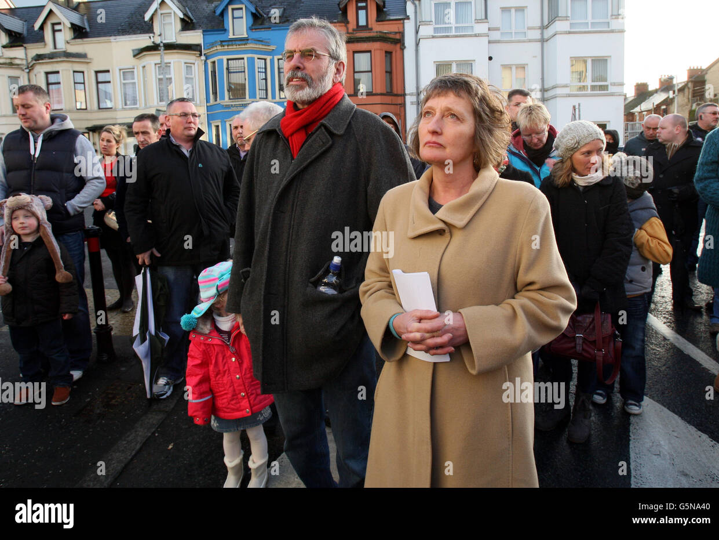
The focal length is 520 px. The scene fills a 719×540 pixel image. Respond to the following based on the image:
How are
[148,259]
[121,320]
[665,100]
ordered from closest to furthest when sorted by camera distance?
1. [148,259]
2. [121,320]
3. [665,100]

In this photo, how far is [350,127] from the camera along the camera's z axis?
2.52m

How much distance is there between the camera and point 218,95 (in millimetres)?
31068

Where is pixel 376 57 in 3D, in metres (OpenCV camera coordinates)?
(0.98, -11.98, 29.43)

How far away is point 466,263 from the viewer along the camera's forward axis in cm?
186

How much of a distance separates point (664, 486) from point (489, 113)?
2.47 metres

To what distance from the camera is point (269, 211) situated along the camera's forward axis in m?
2.45

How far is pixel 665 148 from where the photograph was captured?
278 inches

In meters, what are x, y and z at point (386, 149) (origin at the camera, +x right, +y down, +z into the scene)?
(0.13, -0.57, 2.50)

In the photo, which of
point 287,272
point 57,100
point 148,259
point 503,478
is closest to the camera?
point 503,478

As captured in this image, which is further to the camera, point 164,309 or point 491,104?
point 164,309

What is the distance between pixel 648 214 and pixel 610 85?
94.1ft

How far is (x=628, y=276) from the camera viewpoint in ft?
12.6

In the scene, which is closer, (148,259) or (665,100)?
(148,259)

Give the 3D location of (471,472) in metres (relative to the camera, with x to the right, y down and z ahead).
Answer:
(0.41, 0.73, 1.89)

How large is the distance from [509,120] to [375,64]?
29472 mm

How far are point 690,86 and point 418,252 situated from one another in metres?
45.7

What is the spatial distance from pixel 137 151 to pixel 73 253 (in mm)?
1512

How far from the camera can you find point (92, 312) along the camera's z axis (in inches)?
267

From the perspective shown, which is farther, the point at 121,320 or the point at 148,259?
the point at 121,320

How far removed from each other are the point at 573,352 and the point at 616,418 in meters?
0.85

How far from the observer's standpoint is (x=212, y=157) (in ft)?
15.4

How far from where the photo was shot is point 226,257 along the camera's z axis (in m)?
4.80
